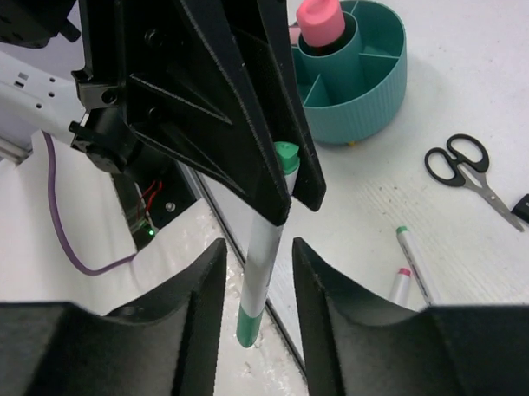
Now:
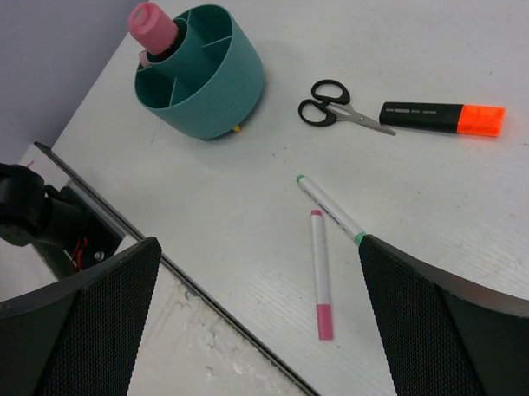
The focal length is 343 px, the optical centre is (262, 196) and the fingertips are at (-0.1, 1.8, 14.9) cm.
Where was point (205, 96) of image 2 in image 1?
[343, 110]
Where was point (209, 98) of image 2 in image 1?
[346, 113]
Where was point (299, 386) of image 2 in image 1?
out of view
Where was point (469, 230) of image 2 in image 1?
out of view
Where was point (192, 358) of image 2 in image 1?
[234, 348]
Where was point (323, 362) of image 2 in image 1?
out of view
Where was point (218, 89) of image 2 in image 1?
[359, 109]
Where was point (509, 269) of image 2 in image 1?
out of view
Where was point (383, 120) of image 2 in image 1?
[516, 212]
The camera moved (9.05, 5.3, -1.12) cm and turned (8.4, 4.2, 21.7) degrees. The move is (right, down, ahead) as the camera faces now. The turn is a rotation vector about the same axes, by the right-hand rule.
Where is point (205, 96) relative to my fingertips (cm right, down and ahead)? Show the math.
Same point in image 1: (343, 110)
Lens distortion: small
With the camera's turn undone = (343, 110) rotated by (-8.4, -4.2, -21.7) degrees = (289, 143)
Disparity in x = 289 − 205 = 84 px
Pixels from centre = 289 − 262 = 27 px
Depth = (focal length × move right − pixels from centre × move ahead) ÷ disparity = (343 × 9.05 − 27 × (-1.12)) ÷ 84 = (3104.15 − (-30.24)) ÷ 84 = 3134.39 ÷ 84 = 37.3 cm
Right of the camera ≈ -6.3 cm
Down from the camera ≈ -11.0 cm
From the fingertips = (right, down, depth) − fingertips = (-6.3, -11.0, 37.3) − (-0.1, 1.8, 14.9) = (-6.2, -12.8, 22.4) cm
Would the fingertips close on that exact spot? no
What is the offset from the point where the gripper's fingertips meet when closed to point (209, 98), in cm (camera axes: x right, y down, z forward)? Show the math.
Same point in image 1: (346, 113)
Lens distortion: small
With the camera's turn undone = (346, 113) rotated by (-8.4, -4.2, -21.7) degrees = (293, 145)
Disparity in x = 293 − 209 = 84 px
Pixels from centre = 293 − 262 = 31 px
Depth = (focal length × move right − pixels from centre × move ahead) ÷ disparity = (343 × 9.05 − 31 × (-1.12)) ÷ 84 = (3104.15 − (-34.72)) ÷ 84 = 3138.87 ÷ 84 = 37.4 cm
Right of the camera = (x − centre x) × depth ÷ focal length = (209 − 262) × 37.4 ÷ 343 = -5.8 cm
Down from the camera = (y − centre y) × depth ÷ focal length = (98 − 196) × 37.4 ÷ 343 = -10.7 cm
From the fingertips = (right, down, depth) − fingertips = (-5.8, -10.7, 37.4) − (-0.1, 1.8, 14.9) = (-5.7, -12.5, 22.5) cm
Would the fingertips close on that exact spot? no
